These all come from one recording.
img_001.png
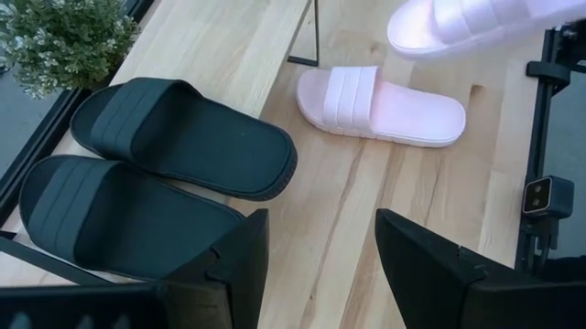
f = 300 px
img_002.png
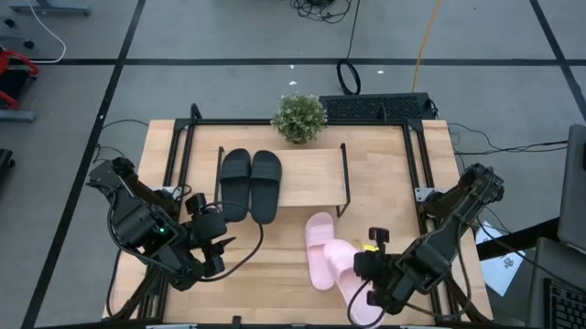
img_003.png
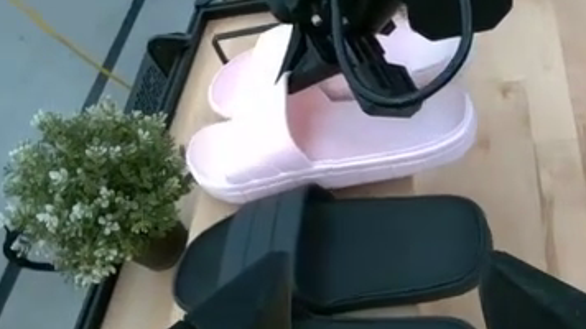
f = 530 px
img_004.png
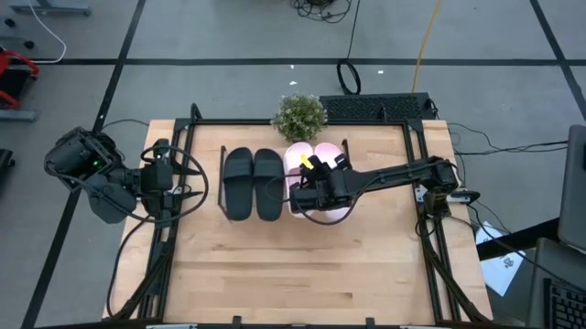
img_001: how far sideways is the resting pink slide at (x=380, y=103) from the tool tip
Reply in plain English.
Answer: Roughly 11.2 cm to the right.
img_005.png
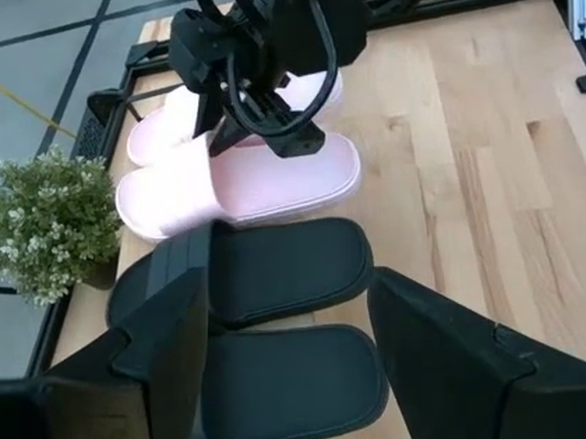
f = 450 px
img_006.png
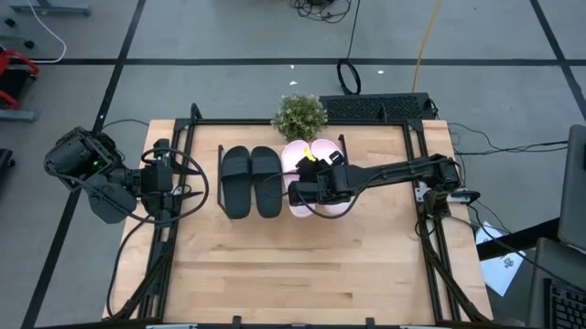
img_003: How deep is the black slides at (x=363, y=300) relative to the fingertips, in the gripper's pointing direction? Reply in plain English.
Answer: 21.6 cm from the fingertips.
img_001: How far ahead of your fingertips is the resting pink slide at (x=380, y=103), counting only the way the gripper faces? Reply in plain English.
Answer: It's 34.1 cm.
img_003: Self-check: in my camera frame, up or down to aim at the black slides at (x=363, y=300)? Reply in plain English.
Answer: Camera frame says down.
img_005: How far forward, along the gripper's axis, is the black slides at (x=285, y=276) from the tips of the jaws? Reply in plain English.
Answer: Approx. 23.6 cm.
